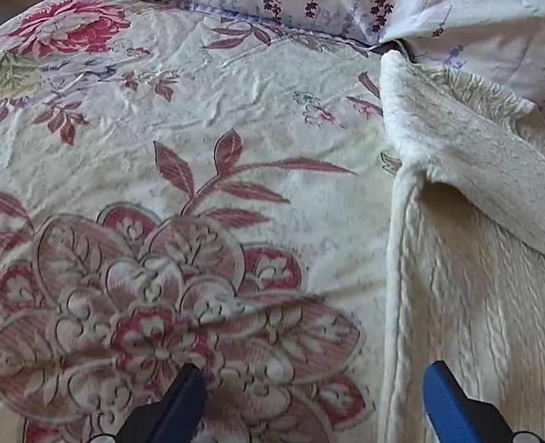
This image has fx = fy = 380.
> Depth of the floral bedspread at pixel (135, 170) from the viewer? [centimeters]
Looks like 17.2 centimetres.
> Depth of the spot at (134, 180) from the viewer? [centimeters]
Looks like 16.8 centimetres.
> Depth of the spot at (428, 128) from the viewer? [centimeters]
Looks like 22.9 centimetres.
> Depth of the spot at (41, 336) from the viewer? [centimeters]
Looks like 11.1 centimetres.
